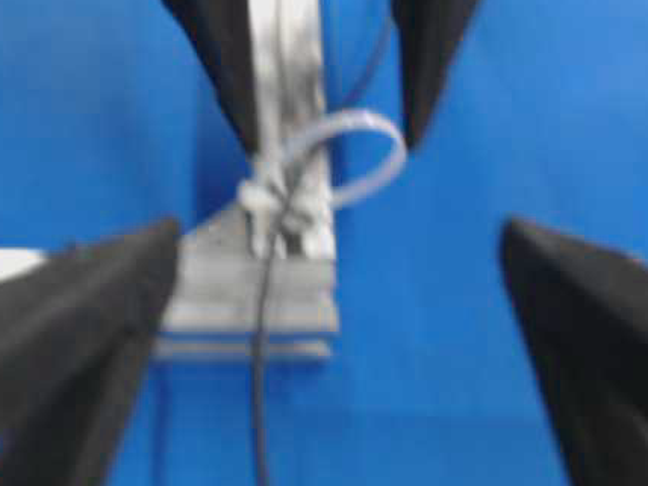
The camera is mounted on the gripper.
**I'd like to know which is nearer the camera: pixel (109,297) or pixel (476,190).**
Pixel (109,297)

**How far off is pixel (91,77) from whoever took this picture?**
About 15.9 inches

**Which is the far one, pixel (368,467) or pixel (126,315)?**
Pixel (368,467)

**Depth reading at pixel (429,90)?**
About 12.0 inches

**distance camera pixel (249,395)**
About 13.1 inches

